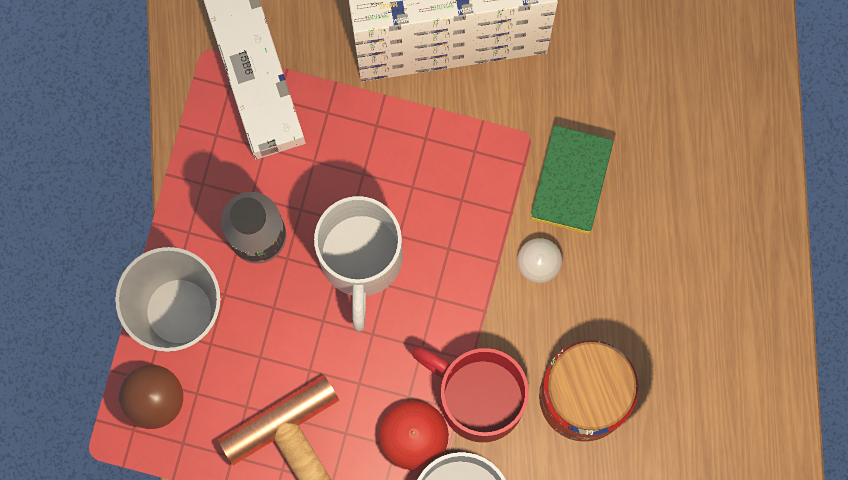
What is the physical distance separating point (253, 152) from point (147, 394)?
0.234 metres

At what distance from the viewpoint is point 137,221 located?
10.809ft

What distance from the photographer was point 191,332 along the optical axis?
2.389m

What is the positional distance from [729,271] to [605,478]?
0.216 m

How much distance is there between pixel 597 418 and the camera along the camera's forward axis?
2251mm

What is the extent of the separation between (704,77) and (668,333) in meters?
0.235

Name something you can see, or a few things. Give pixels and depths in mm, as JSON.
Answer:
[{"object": "bottle", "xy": [253, 227], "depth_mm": 2274}]

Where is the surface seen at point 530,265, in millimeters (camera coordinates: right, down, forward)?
(94, 22, 2363)

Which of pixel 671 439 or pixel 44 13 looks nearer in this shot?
pixel 671 439

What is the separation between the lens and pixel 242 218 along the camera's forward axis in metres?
2.275

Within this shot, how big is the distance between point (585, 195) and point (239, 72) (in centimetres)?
32.6

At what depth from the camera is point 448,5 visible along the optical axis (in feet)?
7.252

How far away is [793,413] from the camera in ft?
7.813

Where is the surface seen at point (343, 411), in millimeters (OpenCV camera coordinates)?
(-71, 152, 2383)

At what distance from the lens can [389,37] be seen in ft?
7.379

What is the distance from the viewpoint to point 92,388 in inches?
128.67

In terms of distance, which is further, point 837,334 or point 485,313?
point 837,334
